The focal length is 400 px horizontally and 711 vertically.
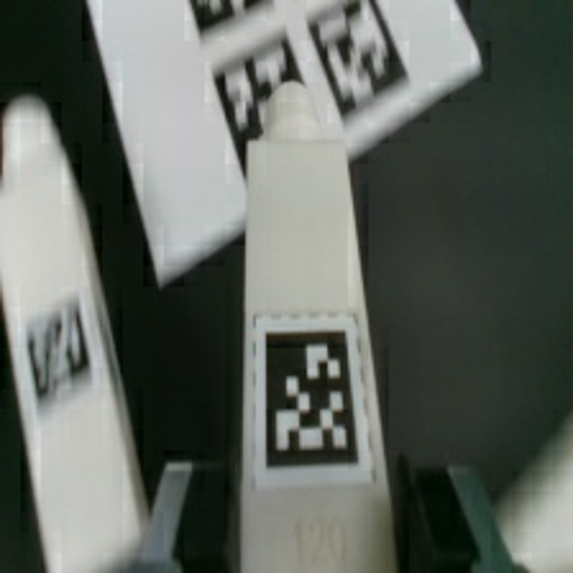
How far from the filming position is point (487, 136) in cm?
24.4

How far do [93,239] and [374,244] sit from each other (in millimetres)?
143

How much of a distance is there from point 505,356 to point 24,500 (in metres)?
0.225

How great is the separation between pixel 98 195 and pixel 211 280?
0.063m

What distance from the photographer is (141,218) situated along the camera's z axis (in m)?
0.205

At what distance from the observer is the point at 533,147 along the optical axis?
0.807 ft

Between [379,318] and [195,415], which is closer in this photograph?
[195,415]

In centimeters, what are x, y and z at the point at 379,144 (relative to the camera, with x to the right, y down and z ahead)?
(5.2, -4.5, 23.3)

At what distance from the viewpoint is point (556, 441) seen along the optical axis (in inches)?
7.86

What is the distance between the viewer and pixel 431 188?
229mm

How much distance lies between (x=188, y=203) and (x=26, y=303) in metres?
0.075

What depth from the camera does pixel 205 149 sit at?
219 millimetres

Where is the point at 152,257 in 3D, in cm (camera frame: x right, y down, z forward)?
(-6.8, -0.7, 20.0)

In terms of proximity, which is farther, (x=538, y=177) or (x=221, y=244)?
(x=538, y=177)

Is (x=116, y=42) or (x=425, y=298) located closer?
(x=425, y=298)

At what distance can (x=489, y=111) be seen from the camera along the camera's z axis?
0.249m

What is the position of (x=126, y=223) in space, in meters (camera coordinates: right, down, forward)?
(-0.082, -0.016, 0.203)

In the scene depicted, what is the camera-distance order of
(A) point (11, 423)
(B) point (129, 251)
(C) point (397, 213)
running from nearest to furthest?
1. (A) point (11, 423)
2. (B) point (129, 251)
3. (C) point (397, 213)

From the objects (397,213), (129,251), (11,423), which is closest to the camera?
(11,423)

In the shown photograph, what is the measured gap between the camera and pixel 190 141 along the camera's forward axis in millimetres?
219

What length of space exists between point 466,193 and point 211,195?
0.144 metres

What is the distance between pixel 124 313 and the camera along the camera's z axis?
0.626 feet

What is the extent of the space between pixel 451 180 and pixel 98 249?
0.191 metres
